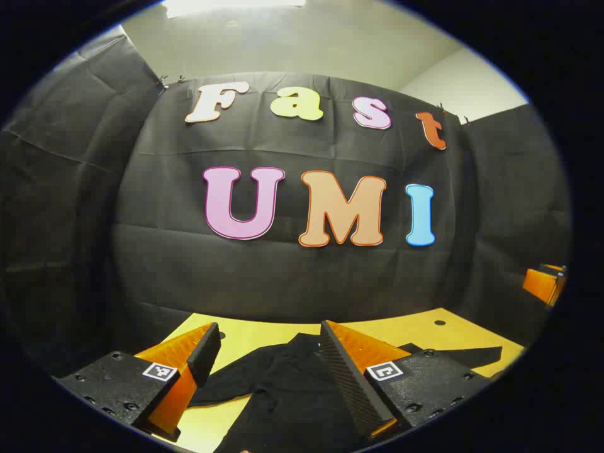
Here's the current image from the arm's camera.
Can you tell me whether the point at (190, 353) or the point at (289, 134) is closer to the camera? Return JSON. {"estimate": "point at (190, 353)"}
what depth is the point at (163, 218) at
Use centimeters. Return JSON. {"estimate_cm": 60.9}
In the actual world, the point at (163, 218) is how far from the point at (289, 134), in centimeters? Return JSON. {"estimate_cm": 60.6}
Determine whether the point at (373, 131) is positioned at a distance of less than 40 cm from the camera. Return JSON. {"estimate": false}
